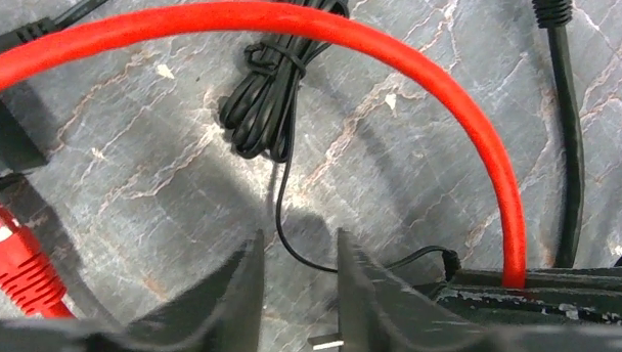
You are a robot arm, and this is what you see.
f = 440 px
**Could you estimate how far the spot at pixel (428, 275) is from the camera?
A) 17.5 cm B) 27.8 cm**
A

**Could you estimate how far the spot at pixel (179, 113) is from the camera?
A) 5.1 cm B) 7.1 cm C) 14.0 cm D) 10.0 cm**
C

**Could you estimate how far the spot at pixel (17, 336) is from the camera?
A) 3.3 cm B) 12.0 cm C) 1.8 cm D) 6.3 cm**
A

**Could you estimate how far the spot at pixel (202, 288) is from the camera?
A) 4.4 cm B) 9.7 cm**
B

**Could you estimate how far the spot at pixel (223, 205) is from the camera?
A) 31.2 cm B) 14.7 cm**
B

**Could you estimate how far the spot at pixel (69, 121) is from the camera?
A) 13.1 cm B) 7.6 cm C) 22.5 cm D) 4.4 cm**
A

**What distance separates the spot at pixel (603, 145) from the camera?
A) 9.1 cm B) 42.6 cm C) 19.7 cm**
C

